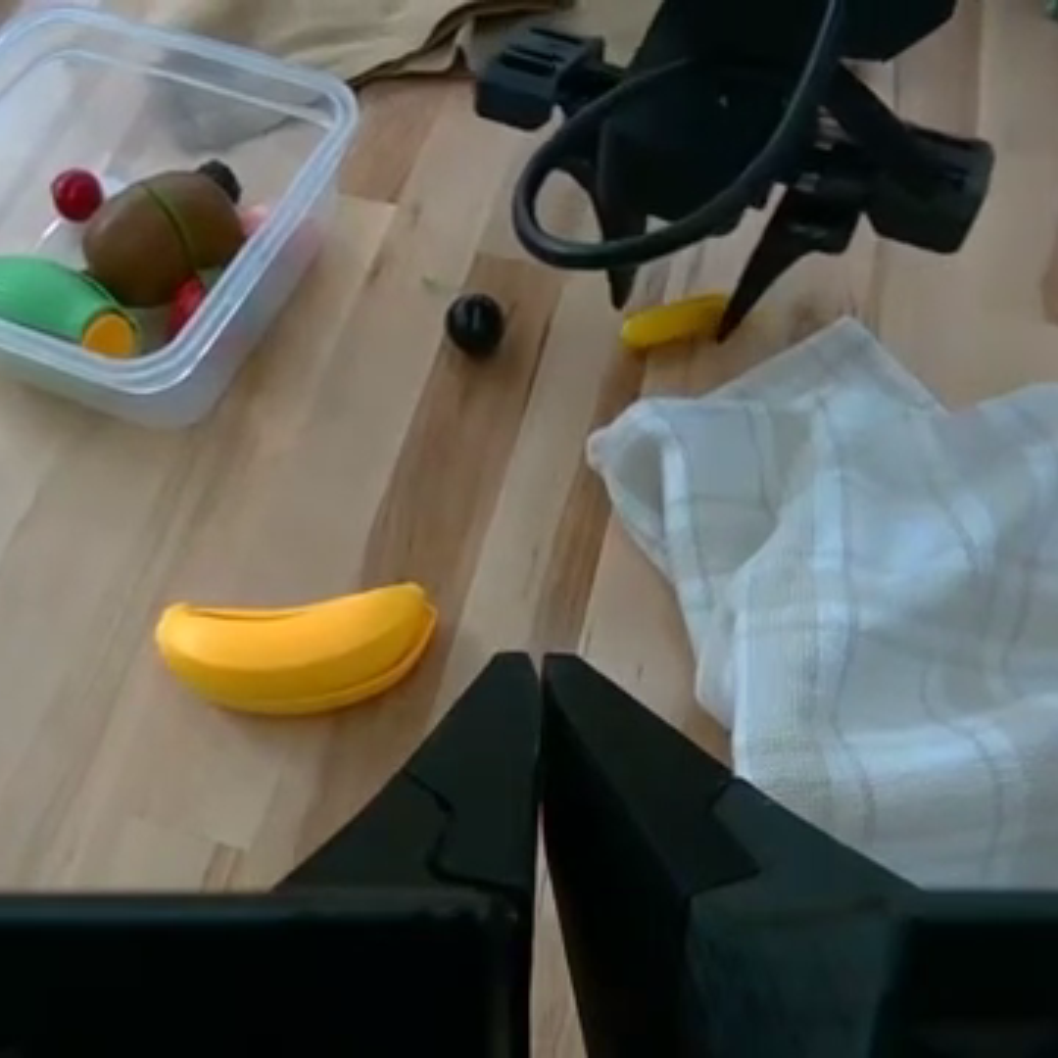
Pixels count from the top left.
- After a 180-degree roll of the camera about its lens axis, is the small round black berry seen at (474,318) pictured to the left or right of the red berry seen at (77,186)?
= left
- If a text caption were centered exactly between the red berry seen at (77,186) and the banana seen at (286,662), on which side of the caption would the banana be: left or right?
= right
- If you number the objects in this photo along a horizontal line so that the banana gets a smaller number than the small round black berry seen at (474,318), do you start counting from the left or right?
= left
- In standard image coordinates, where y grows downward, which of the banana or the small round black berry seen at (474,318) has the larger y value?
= the banana
